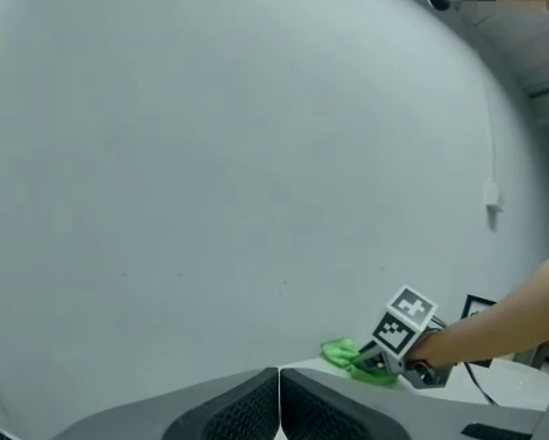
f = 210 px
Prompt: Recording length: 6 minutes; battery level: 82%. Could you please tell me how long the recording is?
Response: 6 minutes

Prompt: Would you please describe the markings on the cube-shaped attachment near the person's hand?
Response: Its visible faces have blocky black-and-white square marker patterns.

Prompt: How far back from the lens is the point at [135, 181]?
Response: About 36.4cm from the camera.

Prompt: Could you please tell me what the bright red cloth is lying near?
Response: The cloth is green, not red; it's near a hand-held gripper.

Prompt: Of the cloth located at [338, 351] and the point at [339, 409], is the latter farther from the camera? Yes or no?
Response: No

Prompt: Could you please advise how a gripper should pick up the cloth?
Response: Pinch a fold and lift gently.

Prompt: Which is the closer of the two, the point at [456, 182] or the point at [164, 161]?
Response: The point at [164, 161] is nearer.

